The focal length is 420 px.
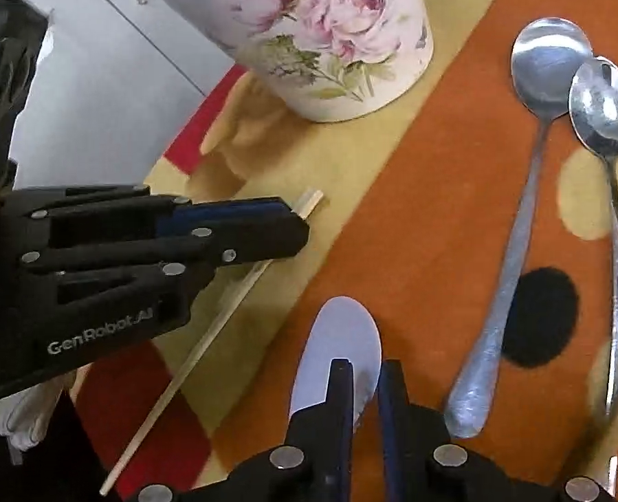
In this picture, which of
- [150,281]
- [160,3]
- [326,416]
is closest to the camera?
[326,416]

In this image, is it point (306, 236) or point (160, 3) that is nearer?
point (306, 236)

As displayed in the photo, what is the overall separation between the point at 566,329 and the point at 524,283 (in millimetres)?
22

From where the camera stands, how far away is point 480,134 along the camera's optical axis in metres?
0.163

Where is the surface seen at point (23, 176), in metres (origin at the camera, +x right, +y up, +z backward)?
(-0.418, 0.110, -0.509)

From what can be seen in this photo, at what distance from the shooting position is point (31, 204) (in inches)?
5.73

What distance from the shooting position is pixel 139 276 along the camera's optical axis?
115 mm

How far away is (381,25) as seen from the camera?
6.27 inches

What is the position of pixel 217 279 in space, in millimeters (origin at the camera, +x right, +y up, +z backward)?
(-44, -13, -201)

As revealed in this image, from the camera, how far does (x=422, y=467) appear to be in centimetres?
7.6

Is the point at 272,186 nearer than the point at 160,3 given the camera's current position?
Yes

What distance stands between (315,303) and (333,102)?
9.5 cm

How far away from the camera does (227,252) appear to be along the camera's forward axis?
0.507 feet

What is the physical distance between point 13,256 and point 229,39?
0.119 meters

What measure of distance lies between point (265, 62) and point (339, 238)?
0.085 m

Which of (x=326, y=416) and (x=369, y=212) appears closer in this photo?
(x=326, y=416)

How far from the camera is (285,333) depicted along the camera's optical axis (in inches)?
6.67

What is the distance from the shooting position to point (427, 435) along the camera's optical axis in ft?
0.281

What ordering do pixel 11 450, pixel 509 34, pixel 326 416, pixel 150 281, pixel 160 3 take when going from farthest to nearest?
1. pixel 160 3
2. pixel 509 34
3. pixel 11 450
4. pixel 150 281
5. pixel 326 416

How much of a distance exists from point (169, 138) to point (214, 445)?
23.04 inches

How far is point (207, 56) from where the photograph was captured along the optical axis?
2.059ft

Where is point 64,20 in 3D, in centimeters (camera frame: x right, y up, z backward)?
(-34.5, 31.6, -45.0)

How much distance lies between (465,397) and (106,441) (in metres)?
0.186
